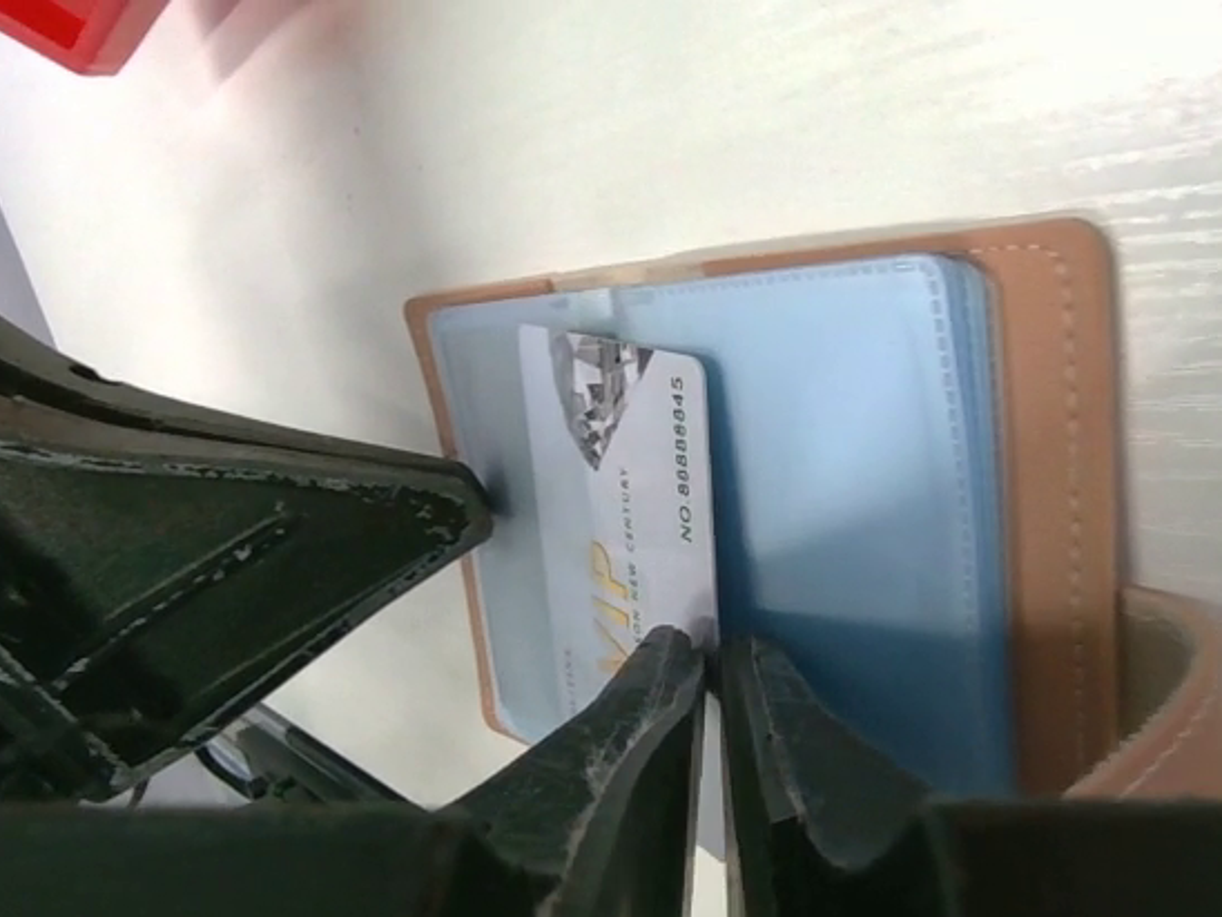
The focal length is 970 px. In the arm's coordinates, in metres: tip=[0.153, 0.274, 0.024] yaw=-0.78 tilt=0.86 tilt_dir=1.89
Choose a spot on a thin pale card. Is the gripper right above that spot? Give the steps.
Thin pale card: pixel (614, 391)
Where the gripper would land: (720, 644)
Error right in the image ≈ -0.033 m
Error up in the image ≈ 0.031 m
Image right, in the arm's axes = (cos(yaw), sin(yaw)) = (cos(-0.78), sin(-0.78)) = (0.711, -0.703)
Image up, in the arm's axes = (-sin(yaw), cos(yaw)) = (0.703, 0.711)
Move = error right × image right + error up × image up = -0.033 × (0.711, -0.703) + 0.031 × (0.703, 0.711) = (-0.002, 0.045) m
Goal = tip + move = (0.153, 0.274) + (-0.002, 0.045) = (0.151, 0.319) m
Distance to move = √((-0.002)² + 0.045²) = 0.045 m
Lined up (within 0.02 m)? 0.045 ≥ 0.02, so no
